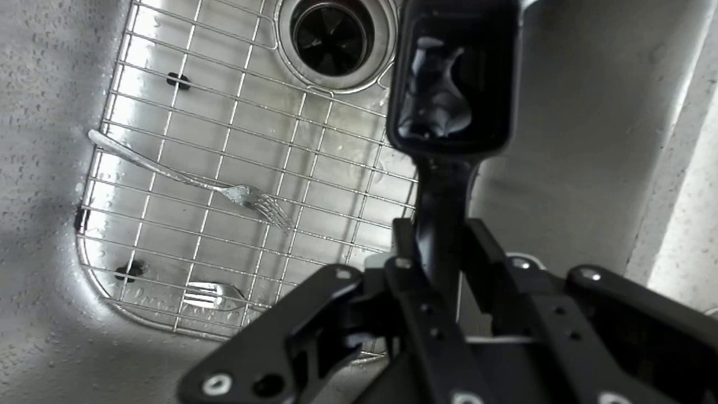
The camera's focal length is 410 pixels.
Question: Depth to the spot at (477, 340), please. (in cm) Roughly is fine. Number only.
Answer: 10

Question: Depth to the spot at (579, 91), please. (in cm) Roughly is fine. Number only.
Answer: 33

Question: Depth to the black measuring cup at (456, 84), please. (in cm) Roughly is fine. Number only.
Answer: 15

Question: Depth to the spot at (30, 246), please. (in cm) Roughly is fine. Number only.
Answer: 34

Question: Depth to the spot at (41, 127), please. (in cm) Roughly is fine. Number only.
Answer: 32

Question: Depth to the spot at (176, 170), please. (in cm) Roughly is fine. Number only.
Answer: 39

